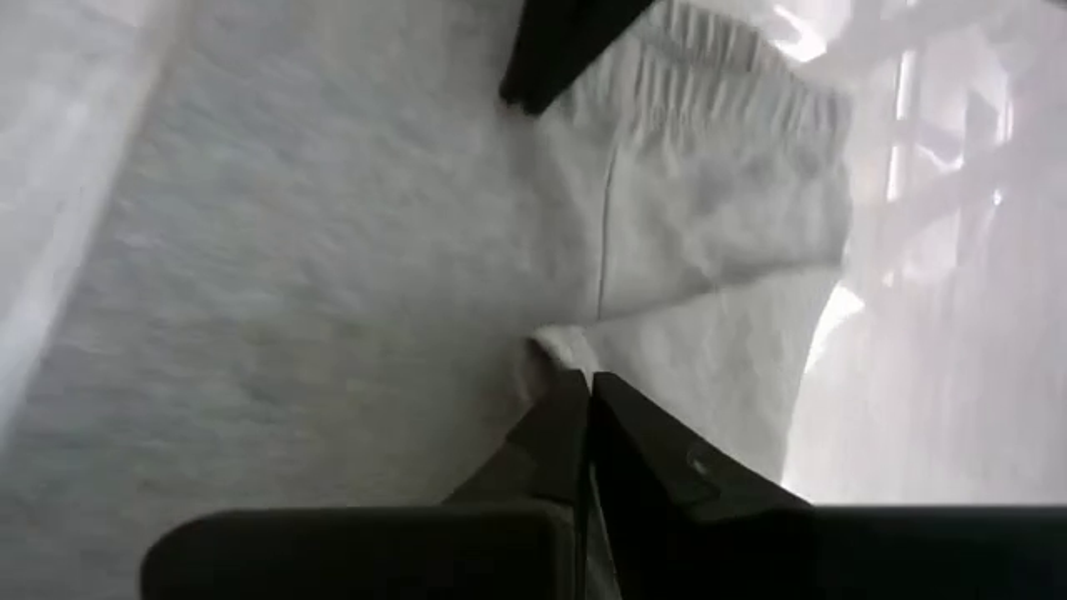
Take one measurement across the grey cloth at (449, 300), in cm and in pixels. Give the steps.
Real size: about 20.6 cm
Edges: (70, 300), (817, 300)
Size in the image = 817 - 70 = 747 px
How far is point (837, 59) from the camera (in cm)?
21.0
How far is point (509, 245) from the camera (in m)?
0.145
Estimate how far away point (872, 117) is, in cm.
21.9
